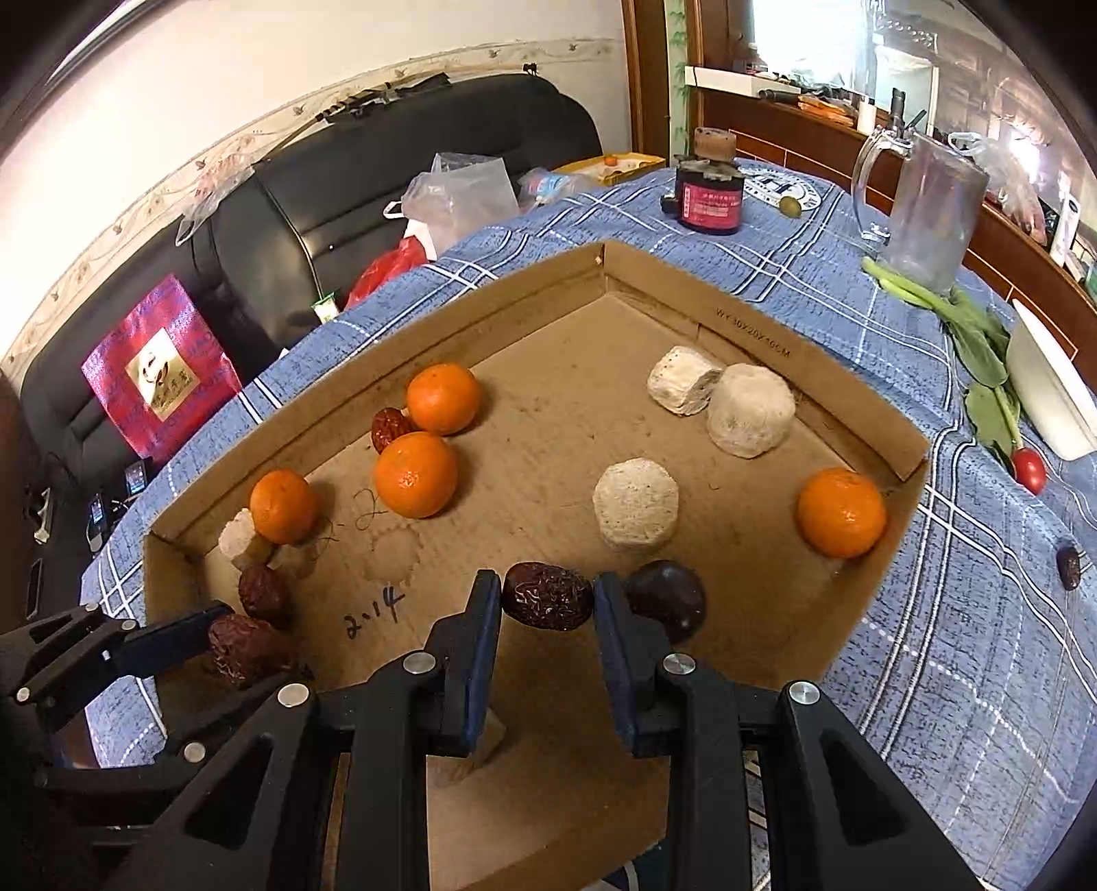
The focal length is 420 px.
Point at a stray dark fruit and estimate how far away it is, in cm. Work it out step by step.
Location: (554, 598)
Opposite edges: (543, 628), (553, 565)
Apparent size = √((553 - 543)² + (628 - 565)²) = 64 px
Real size ≈ 1.9 cm
Depth = focal length · real size / apparent size = 420 · 1.9 / 64 = 12.5 cm
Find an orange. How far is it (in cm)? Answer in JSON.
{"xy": [840, 508], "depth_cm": 12.0}
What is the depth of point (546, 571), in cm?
12.2
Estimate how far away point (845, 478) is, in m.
0.124
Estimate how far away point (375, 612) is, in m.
0.145
